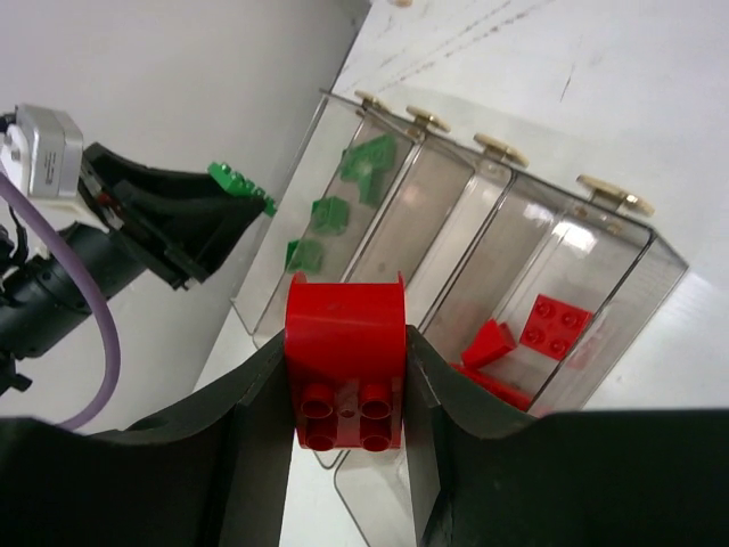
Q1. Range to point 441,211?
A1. around 35.3cm

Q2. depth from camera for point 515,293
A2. around 29.2cm

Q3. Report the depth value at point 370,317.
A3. around 12.1cm

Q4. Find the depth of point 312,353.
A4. around 12.0cm

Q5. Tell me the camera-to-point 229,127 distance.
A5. around 58.0cm

